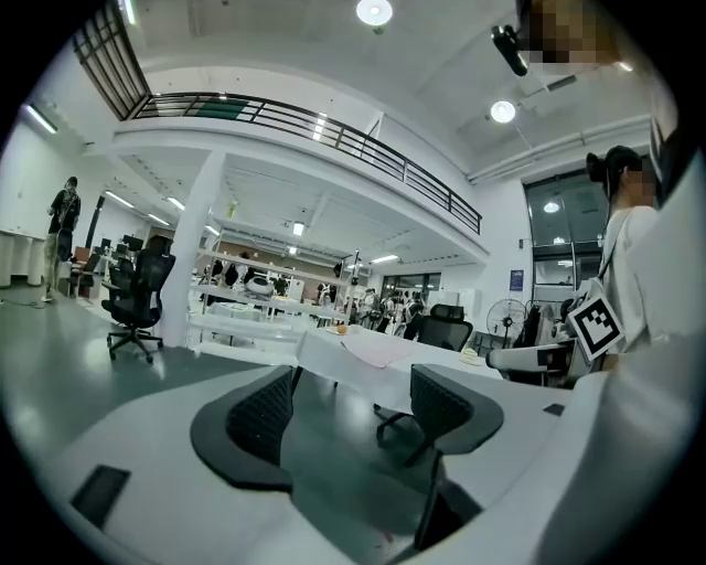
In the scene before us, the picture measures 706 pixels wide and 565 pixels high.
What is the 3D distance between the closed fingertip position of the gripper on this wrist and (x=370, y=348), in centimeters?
90.0

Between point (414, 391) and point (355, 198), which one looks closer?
point (414, 391)

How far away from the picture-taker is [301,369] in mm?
1101

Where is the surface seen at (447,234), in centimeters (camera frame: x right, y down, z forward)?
(183.0, -92.5, 288.5)

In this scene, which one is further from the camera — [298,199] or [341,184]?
[298,199]

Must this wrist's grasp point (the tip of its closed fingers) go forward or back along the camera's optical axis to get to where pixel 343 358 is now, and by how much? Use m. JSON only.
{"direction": "forward", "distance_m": 0.743}

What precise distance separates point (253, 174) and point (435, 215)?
3274 millimetres

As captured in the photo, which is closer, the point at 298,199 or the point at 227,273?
the point at 227,273

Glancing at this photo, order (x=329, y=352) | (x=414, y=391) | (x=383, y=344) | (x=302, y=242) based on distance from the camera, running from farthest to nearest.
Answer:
1. (x=302, y=242)
2. (x=383, y=344)
3. (x=329, y=352)
4. (x=414, y=391)

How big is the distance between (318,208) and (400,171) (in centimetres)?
169.6

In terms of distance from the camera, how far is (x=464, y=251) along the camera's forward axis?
3.224 m

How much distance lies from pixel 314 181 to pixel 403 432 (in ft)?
9.573

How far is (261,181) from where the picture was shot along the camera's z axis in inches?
96.65

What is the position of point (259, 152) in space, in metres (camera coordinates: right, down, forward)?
(-1.168, -1.636, 1.612)

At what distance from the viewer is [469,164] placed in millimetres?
3479

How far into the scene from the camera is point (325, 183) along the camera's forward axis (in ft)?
6.745

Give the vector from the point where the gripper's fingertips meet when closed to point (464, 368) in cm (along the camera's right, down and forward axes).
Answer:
(59.8, 41.0, 62.6)

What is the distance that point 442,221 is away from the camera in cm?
282.1

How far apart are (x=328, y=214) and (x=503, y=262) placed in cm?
417.4

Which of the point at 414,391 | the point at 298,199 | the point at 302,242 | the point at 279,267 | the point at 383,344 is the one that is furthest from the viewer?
the point at 298,199

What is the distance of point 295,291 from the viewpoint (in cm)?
625.4

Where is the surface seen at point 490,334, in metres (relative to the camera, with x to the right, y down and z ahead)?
(3.029, 1.159, 2.938)

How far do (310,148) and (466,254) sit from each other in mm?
3702

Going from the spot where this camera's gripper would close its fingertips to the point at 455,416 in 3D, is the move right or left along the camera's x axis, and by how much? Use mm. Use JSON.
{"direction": "right", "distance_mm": 32}

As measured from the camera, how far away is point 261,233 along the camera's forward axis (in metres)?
2.010

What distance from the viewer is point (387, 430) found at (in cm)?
103.5

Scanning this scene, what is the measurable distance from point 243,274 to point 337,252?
1435mm
